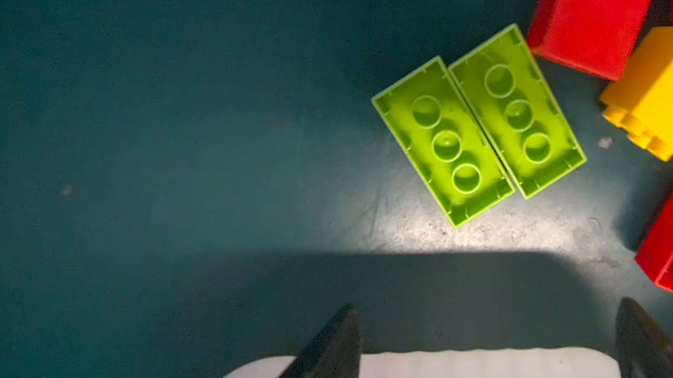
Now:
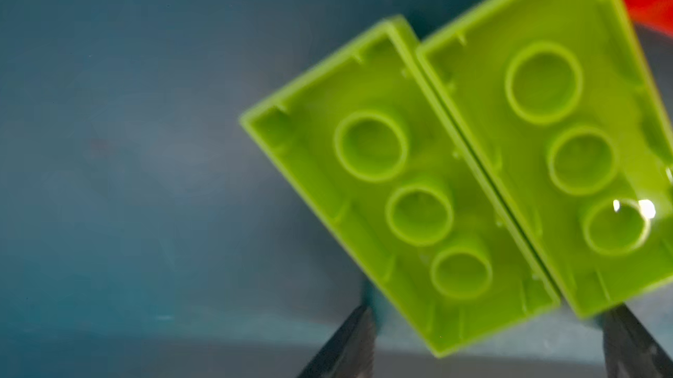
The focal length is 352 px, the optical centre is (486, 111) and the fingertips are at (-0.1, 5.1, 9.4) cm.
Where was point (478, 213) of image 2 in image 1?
[473, 144]
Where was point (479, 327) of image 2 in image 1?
[475, 209]
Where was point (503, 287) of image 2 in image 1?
[487, 192]
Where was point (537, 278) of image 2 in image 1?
[503, 177]
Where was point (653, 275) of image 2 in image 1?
[558, 173]
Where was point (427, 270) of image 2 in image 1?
[450, 177]
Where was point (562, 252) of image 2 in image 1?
[515, 169]
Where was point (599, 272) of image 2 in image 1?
[534, 180]
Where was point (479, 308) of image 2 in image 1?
[476, 204]
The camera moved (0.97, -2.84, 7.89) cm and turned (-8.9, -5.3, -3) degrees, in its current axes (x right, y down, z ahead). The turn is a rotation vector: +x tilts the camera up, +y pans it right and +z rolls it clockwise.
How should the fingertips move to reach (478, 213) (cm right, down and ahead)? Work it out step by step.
In image 1: (473, 144)
Lens distortion: small
Corrected for the turn = (473, 144) rotated by (8.9, 5.3, 3) degrees = (505, 89)
Shift in y = 89 − 213 = -124 px
Pixels from centre = 89 − 111 = -22 px
Depth = (focal length × move down − pixels from centre × move ahead) / shift = (352 × (-2.84) − (-22) × 7.89) / (-124) = (-999.68 − (-173.58)) / (-124) = -826.1 / (-124) = 6.7 cm
Right of the camera = (x − centre x) × depth / focal length = (478 − 486) × 6.7 / 352 = -0.2 cm
Down from the camera = (y − centre y) × depth / focal length = (213 − 111) × 6.7 / 352 = 1.9 cm
From the fingertips = (right, down, depth) − fingertips = (-0.2, 1.9, 6.7) − (-0.1, 5.1, 9.4) = (-0.1, -3.2, -2.7) cm
Between the fingers? no
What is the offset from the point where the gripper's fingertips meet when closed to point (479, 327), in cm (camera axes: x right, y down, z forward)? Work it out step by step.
In image 1: (475, 209)
Lens distortion: small
Corrected for the turn = (475, 209) rotated by (8.9, 5.3, 3) degrees = (504, 152)
Shift in y = 152 − 327 = -175 px
Pixels from centre = 152 − 111 = 41 px
Depth = (focal length × move down − pixels from centre × move ahead) / shift = (352 × (-2.84) − 41 × 7.89) / (-175) = (-999.68 − 323.49) / (-175) = -1323.17 / (-175) = 7.6 cm
Right of the camera ≈ -0.2 cm
Down from the camera ≈ 4.3 cm
From the fingertips = (right, down, depth) − fingertips = (-0.2, 4.3, 7.6) − (-0.1, 5.1, 9.4) = (-0.1, -0.8, -1.8) cm
Between the fingers? maybe
